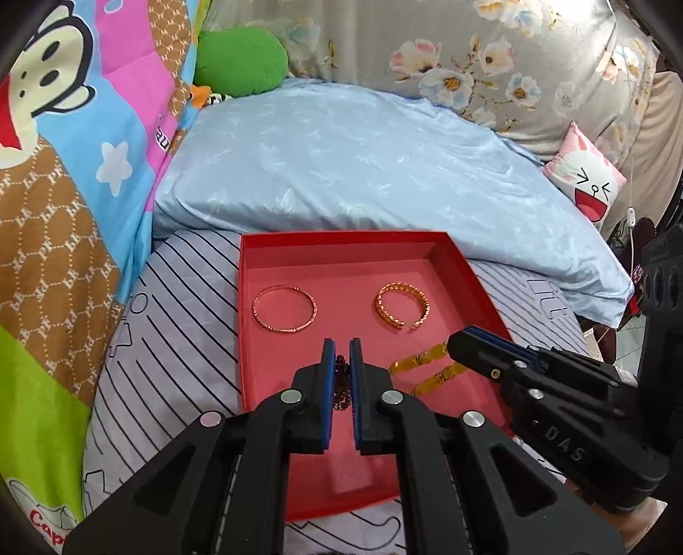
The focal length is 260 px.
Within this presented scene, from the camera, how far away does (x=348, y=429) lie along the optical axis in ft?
0.611

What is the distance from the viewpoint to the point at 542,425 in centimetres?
6.5

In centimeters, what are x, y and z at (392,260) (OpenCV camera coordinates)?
(6.2, -2.1, 31.8)

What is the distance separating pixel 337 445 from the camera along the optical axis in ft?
0.579

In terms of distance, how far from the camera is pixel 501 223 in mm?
388

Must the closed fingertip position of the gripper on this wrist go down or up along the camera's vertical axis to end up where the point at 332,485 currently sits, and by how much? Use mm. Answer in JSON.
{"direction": "down", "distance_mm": 123}

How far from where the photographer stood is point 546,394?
0.074m

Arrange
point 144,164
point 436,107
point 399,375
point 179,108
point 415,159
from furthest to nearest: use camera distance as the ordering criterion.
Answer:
point 436,107, point 415,159, point 179,108, point 144,164, point 399,375

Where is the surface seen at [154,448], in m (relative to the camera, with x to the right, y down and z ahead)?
(-0.151, 0.138, 0.137)

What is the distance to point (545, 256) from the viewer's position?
37.2 centimetres

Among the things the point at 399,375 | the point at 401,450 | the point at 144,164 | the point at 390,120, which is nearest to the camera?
the point at 401,450

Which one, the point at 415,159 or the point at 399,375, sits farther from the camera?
the point at 415,159

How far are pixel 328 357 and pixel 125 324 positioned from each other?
0.774ft

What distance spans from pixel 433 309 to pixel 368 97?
80.3 centimetres

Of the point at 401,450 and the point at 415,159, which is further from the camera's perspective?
the point at 415,159

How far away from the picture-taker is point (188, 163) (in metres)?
0.321

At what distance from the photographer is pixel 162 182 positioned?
28.5 cm

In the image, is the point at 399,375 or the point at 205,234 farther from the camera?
the point at 205,234

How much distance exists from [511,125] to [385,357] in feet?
3.880

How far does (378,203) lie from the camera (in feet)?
1.100

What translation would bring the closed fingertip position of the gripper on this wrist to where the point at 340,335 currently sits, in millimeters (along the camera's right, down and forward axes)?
(-1, 20, 113)

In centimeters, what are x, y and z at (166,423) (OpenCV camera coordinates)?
(-14.3, 11.9, 15.5)

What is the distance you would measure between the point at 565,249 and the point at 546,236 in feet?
0.207

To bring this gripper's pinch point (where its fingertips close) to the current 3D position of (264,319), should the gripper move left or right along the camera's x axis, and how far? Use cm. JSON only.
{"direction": "left", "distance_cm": 7.2}

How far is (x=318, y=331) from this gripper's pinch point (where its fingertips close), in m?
0.115

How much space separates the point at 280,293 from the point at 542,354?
0.767 feet

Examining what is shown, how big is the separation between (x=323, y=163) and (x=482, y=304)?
298 mm
